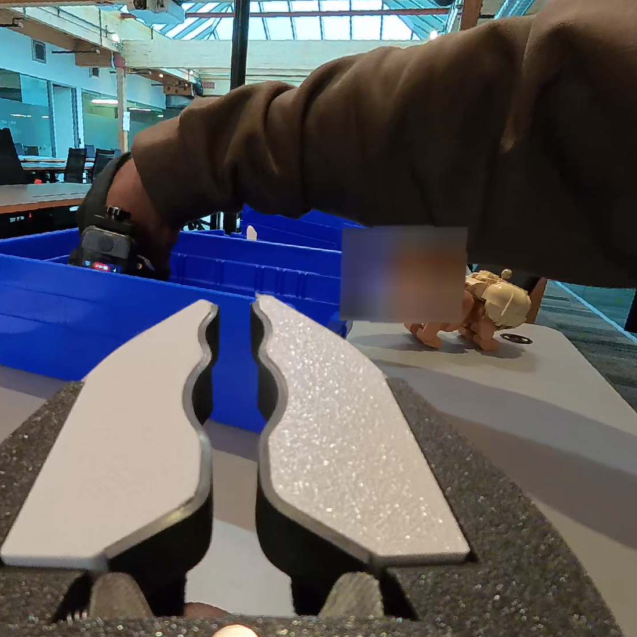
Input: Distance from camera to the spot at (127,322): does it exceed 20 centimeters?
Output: yes
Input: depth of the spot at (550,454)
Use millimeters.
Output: approx. 367 millimeters
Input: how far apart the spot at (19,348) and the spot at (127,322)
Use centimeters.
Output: approx. 11.8 centimeters
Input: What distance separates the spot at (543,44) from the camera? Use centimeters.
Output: approx. 28.4 centimeters
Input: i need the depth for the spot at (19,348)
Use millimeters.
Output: approx. 349 millimeters
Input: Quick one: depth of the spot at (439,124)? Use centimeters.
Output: approx. 31.4 centimeters
